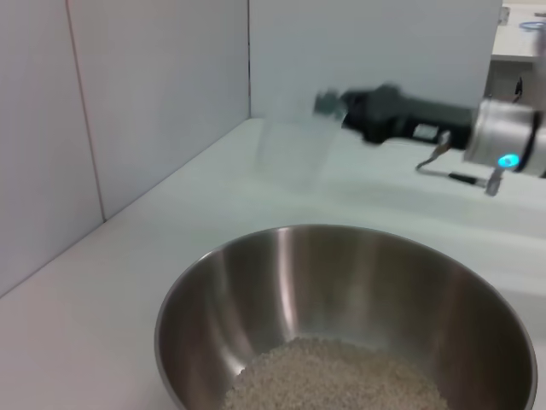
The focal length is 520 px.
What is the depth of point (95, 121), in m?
0.548
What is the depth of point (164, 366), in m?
0.276
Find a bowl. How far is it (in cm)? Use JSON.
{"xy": [281, 273], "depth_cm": 41.5}
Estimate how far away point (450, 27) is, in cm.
77.4
